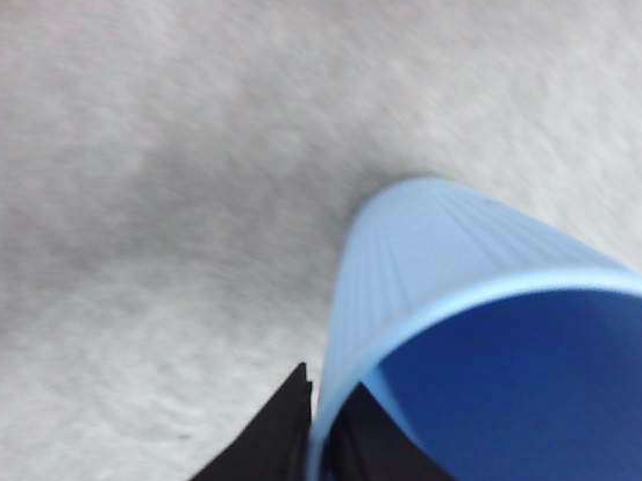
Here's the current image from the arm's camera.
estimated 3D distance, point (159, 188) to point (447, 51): 11 centimetres
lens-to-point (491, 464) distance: 14 centimetres
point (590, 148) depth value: 20 centimetres
